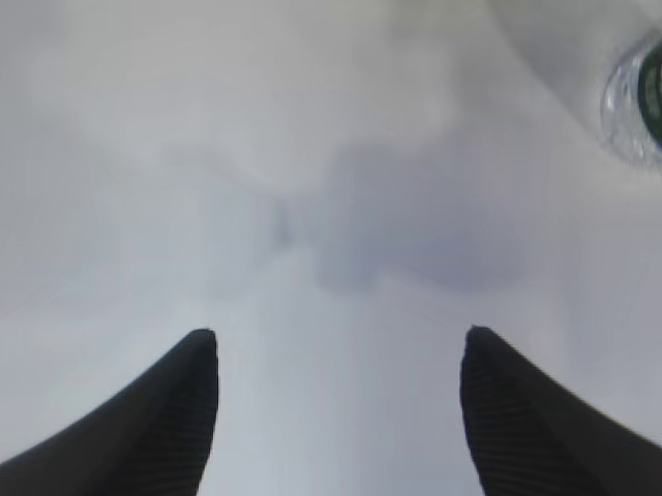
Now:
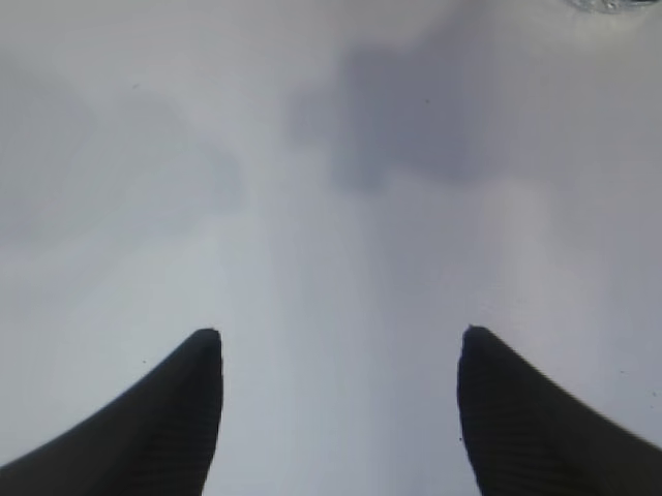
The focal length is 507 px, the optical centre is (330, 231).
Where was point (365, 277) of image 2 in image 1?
[396, 425]
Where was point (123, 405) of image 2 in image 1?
on the gripper
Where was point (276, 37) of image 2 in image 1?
[318, 160]
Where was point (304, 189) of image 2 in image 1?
[335, 320]
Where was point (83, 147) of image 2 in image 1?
[101, 260]
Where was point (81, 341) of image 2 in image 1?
hidden
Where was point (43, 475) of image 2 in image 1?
on the gripper
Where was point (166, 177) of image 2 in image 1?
[185, 298]
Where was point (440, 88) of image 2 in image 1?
[487, 222]
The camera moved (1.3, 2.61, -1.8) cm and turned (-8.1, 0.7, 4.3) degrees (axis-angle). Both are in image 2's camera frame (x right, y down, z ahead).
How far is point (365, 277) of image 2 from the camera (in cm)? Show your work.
Match in image 1: (396, 425)
Lens distortion: small
Without the rotation = (396, 425) rotated by (8.1, -0.7, -4.3) degrees = (398, 341)
Shift in y = 341 - 277 = 64 px
Pixels from centre = 341 - 231 = 110 px
Depth = (focal length · move down - pixels from centre · move ahead) / shift = (507 · 2.61 - 110 · (-1.8)) / 64 = (1323.27 - (-198)) / 64 = 1521.27 / 64 = 23.8 cm
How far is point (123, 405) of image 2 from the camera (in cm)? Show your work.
Match in image 1: it moves with the camera, so can't triangulate
Depth ≈ 8.5 cm
